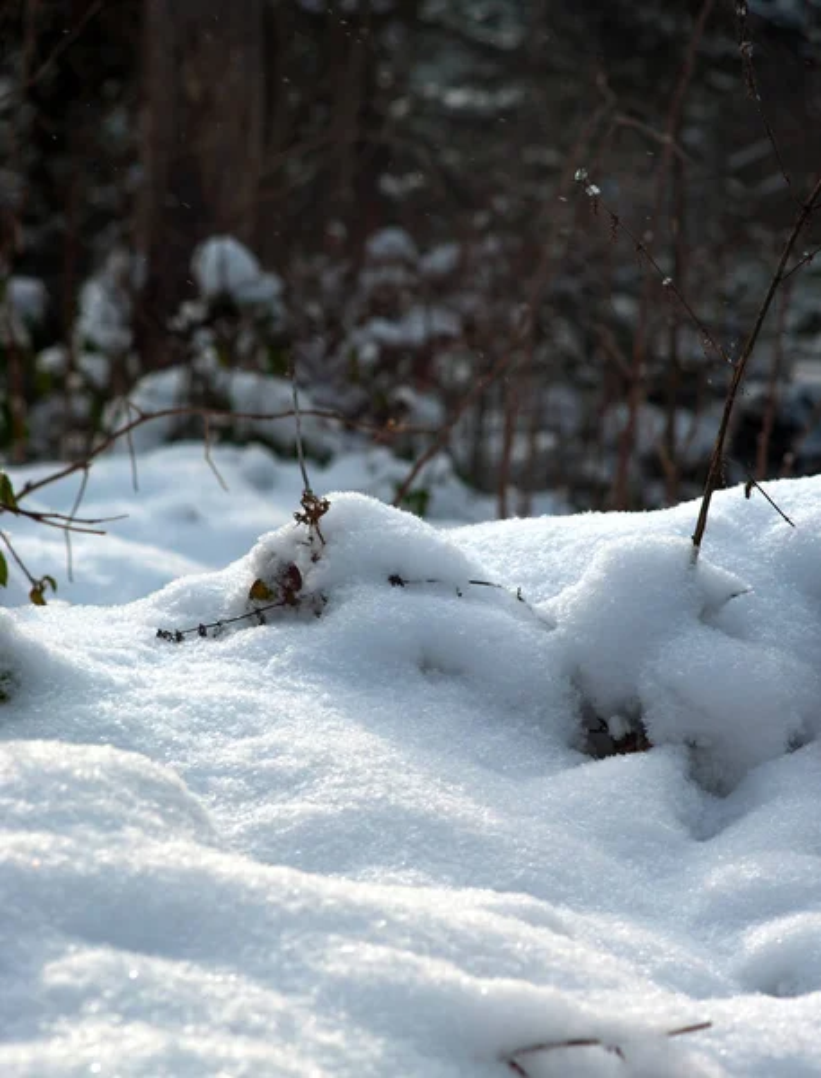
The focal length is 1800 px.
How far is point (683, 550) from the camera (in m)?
1.667
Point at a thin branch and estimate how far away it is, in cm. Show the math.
Position in the image: (211, 414)
Edge pixels: (17, 493), (426, 428)
Apparent size = √((426 - 17)² + (493 - 428)²) = 414 px
Physical size ≈ 42.2 cm
Distance from the camera = focal length · physical size / apparent size = 1800 · 42.2 / 414 = 183.5 cm
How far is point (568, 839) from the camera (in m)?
1.508
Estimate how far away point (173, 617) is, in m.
1.727
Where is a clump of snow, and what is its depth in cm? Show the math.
Position in the image: (232, 273)
Edge pixels: (194, 252), (279, 297)
Apparent size = √((279 - 194)² + (297 - 252)²) = 96 px
Physical size ≈ 18.0 cm
Distance from the camera = focal length · physical size / apparent size = 1800 · 18.0 / 96 = 337.5 cm
